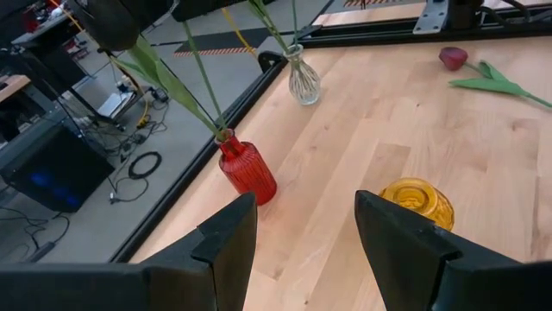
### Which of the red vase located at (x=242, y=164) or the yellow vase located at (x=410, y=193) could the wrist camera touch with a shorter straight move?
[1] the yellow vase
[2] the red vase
[1]

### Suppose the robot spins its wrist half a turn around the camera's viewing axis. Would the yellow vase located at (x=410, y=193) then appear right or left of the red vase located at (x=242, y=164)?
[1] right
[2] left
[2]

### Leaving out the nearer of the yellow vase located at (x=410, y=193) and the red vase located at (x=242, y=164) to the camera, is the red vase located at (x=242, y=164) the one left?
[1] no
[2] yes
[2]

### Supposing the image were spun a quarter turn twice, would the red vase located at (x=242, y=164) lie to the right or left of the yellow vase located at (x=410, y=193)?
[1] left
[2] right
[2]

